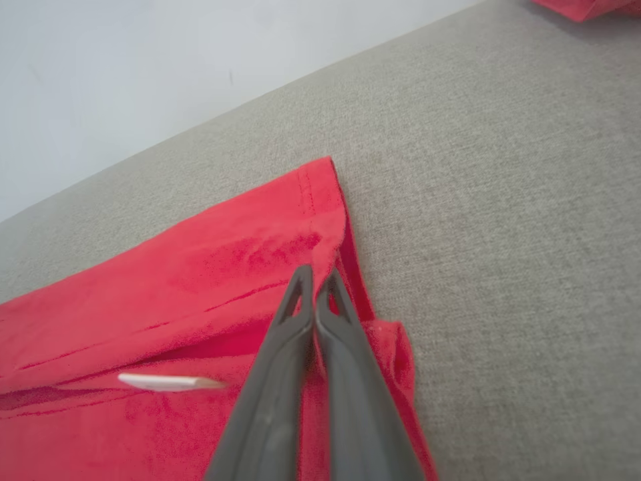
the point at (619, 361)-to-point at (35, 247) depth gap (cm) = 23.1
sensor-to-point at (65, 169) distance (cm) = 60.5
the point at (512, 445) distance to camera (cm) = 8.1
